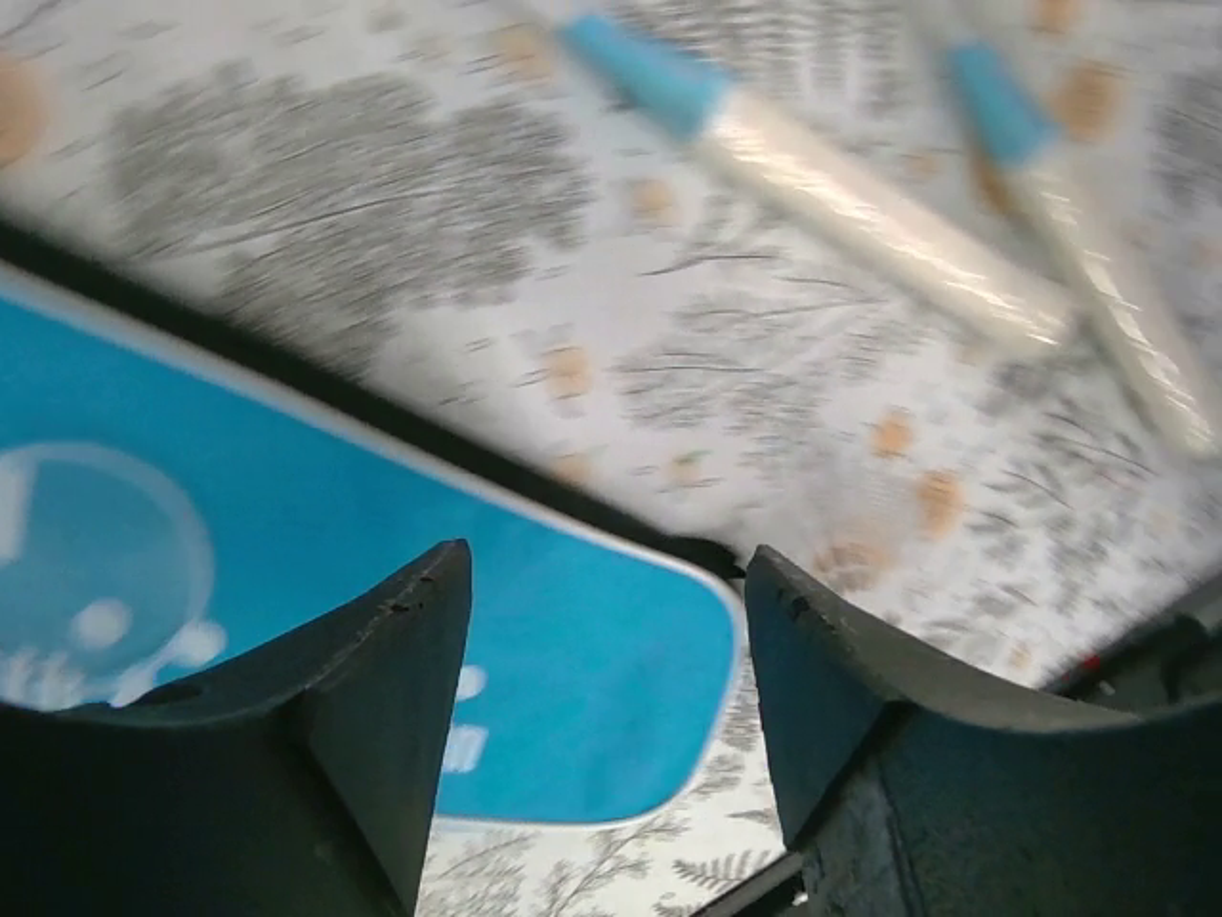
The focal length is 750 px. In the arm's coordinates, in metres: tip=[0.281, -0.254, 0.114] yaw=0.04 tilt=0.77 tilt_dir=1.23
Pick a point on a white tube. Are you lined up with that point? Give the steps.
White tube: at (753, 142)
Spot straight below the gripper: (515, 488)
Offset right in the picture ~ 0.075 m
Offset up in the picture ~ 0.105 m
Picture right, in the arm's axes = (cos(yaw), sin(yaw)) = (cos(0.04), sin(0.04)) = (0.999, 0.040)
Picture up, in the arm's axes = (-sin(yaw), cos(yaw)) = (-0.040, 0.999)
Move = offset right * picture right + offset up * picture up = 0.075 * (0.999, 0.040) + 0.105 * (-0.040, 0.999) = (0.071, 0.108) m
Goal = tip + move = (0.281, -0.254) + (0.071, 0.108) = (0.352, -0.146) m
Distance to move = sqrt(0.071**2 + 0.108**2) = 0.129 m
Lined up (within 0.02 m)? 0.129 >= 0.02, so no
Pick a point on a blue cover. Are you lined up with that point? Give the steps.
Blue cover: at (188, 516)
Spot straight below the gripper: (515, 488)
Offset right in the picture ~ -0.088 m
Offset up in the picture ~ -0.003 m
Picture right, in the arm's axes = (cos(yaw), sin(yaw)) = (cos(0.04), sin(0.04)) = (0.999, 0.040)
Picture up, in the arm's axes = (-sin(yaw), cos(yaw)) = (-0.040, 0.999)
Move = offset right * picture right + offset up * picture up = -0.088 * (0.999, 0.040) + (-0.003) * (-0.040, 0.999) = (-0.088, -0.007) m
Goal = tip + move = (0.281, -0.254) + (-0.088, -0.007) = (0.193, -0.261) m
Distance to move = sqrt((-0.088)**2 + (-0.007)**2) = 0.088 m
Lined up (within 0.02 m)? 0.088 >= 0.02, so no
